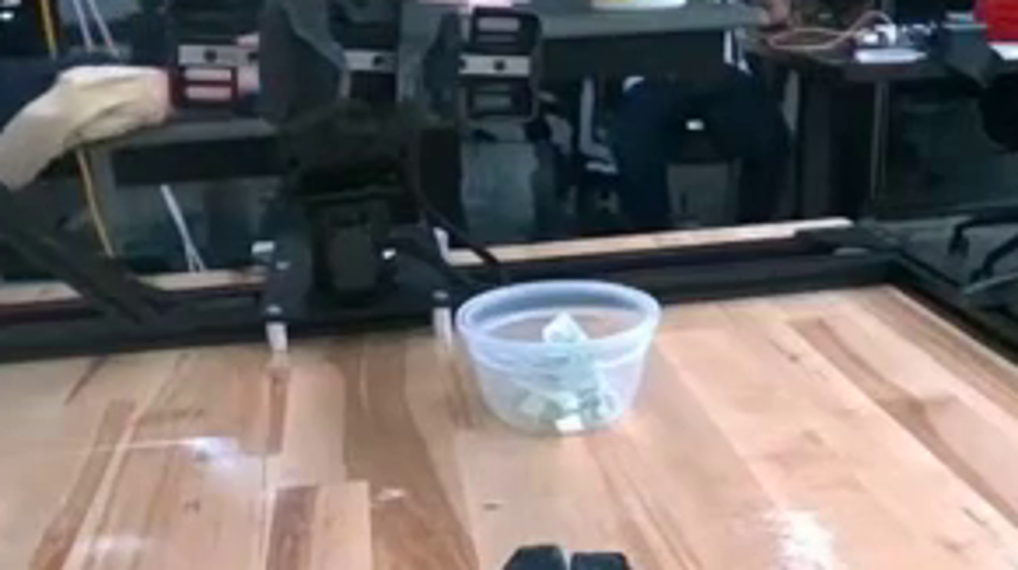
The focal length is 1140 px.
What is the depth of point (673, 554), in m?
0.461
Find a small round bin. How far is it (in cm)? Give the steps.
Position in the image: (561, 382)
Edge pixels: (470, 356), (645, 356)
Apparent span = 645 - 470 = 175 px
Real span: about 8.7 cm
Depth = focal length * real span / apparent span = 1140 * 8.7 / 175 = 56.7 cm
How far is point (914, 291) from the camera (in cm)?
74.6
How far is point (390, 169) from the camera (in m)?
0.710
